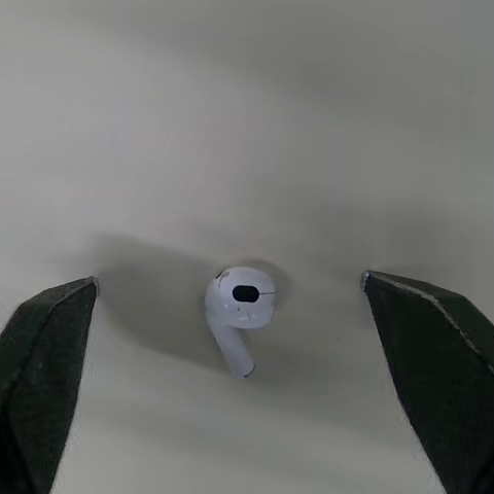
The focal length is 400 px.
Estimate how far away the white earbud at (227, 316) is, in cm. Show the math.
Physical size ≈ 1.5 cm
Endpoints: (205, 309), (259, 328)
Apparent size = √((259 - 205)² + (328 - 309)²) = 57 px
Depth = focal length · physical size / apparent size = 400 · 1.5 / 57 = 10.5 cm
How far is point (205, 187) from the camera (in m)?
0.100
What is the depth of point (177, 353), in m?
0.111
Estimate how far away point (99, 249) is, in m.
0.107
